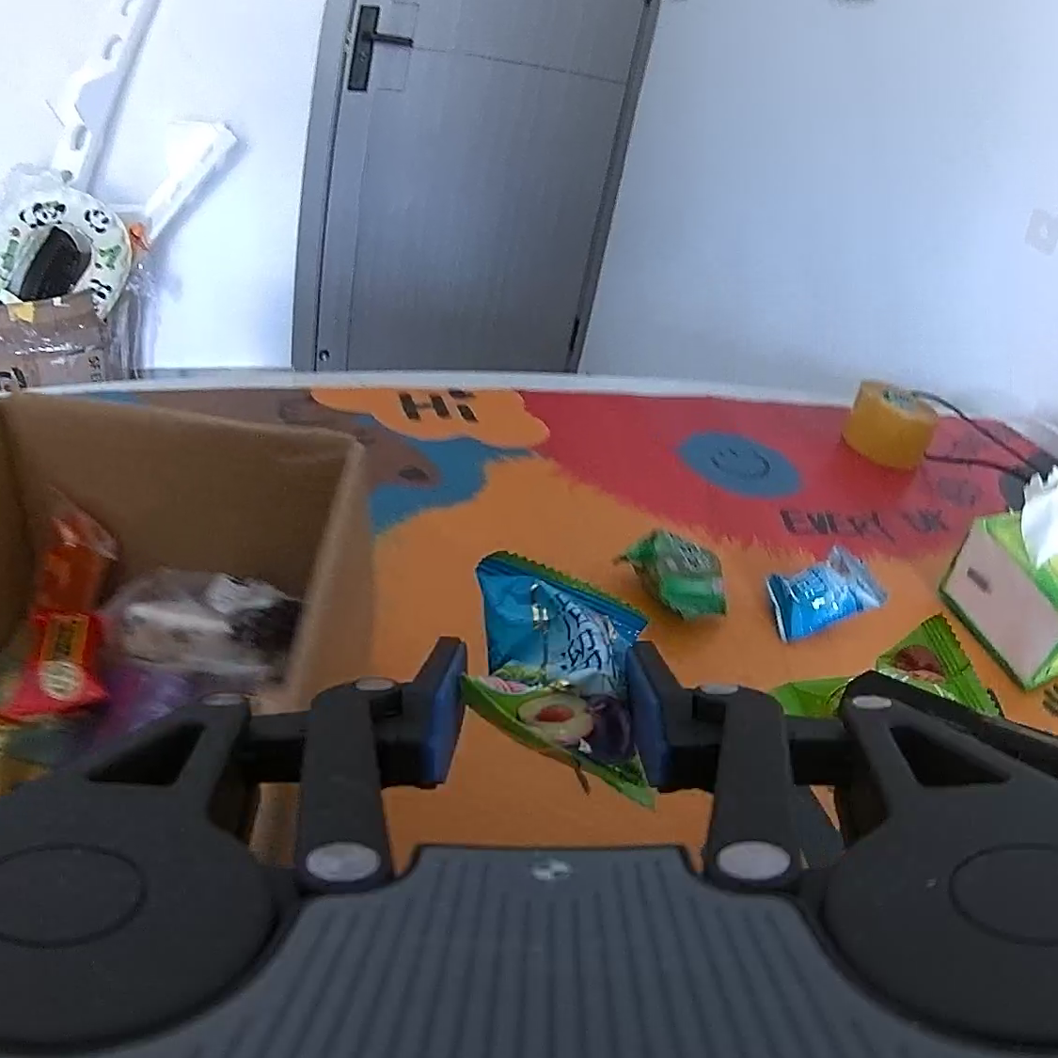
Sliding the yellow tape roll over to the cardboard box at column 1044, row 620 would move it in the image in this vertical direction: down.
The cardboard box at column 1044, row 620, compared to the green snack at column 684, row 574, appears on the right side in the image.
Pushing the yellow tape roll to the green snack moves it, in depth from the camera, closer
